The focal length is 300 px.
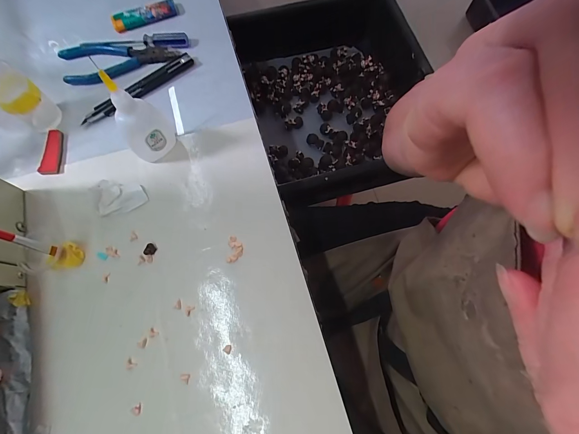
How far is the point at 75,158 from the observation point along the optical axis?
31.7 cm

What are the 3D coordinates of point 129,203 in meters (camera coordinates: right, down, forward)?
(-0.158, -0.013, 0.295)

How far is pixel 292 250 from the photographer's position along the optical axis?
28.8 centimetres

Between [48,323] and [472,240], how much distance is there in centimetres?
35.0

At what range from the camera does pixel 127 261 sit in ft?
0.92

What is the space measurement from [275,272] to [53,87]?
0.34m

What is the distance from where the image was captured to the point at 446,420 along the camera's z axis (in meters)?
0.26

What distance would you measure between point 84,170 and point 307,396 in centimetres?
30.9

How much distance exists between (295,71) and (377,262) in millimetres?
485

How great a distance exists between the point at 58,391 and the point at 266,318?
178 millimetres

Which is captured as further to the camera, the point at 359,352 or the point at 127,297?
the point at 359,352

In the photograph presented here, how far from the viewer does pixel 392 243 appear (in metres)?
0.44

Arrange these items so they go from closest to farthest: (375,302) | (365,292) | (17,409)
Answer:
(17,409) < (375,302) < (365,292)

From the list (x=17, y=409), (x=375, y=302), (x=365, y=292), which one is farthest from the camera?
(x=365, y=292)

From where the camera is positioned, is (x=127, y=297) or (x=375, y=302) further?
(x=375, y=302)

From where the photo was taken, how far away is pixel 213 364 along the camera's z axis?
0.831 feet

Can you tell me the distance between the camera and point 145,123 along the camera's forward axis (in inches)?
10.62

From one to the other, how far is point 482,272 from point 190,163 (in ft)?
0.90

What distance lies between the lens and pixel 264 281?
278 mm

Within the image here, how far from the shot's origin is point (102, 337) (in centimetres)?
25.9

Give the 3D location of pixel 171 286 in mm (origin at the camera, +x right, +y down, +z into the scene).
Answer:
(-109, 64, 276)

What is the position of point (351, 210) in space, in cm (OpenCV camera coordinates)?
(11.0, -1.2, 53.3)

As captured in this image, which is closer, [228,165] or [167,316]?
[167,316]
